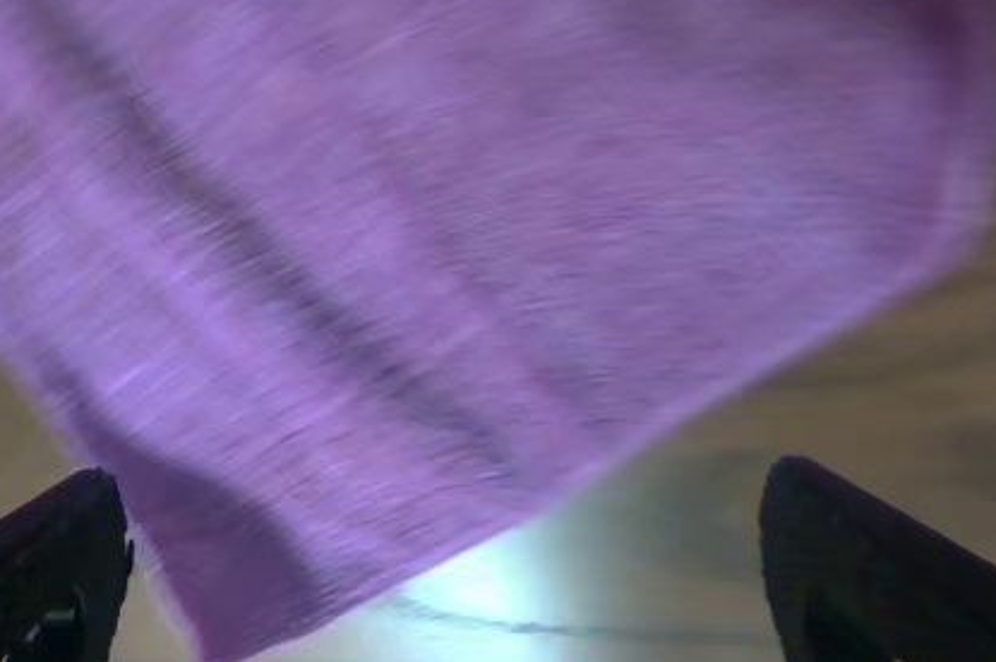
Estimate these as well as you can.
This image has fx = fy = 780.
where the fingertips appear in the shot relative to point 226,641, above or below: above
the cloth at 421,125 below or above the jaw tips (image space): above
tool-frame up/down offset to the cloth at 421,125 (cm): 0.9 up
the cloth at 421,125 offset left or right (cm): 0.3 to the left
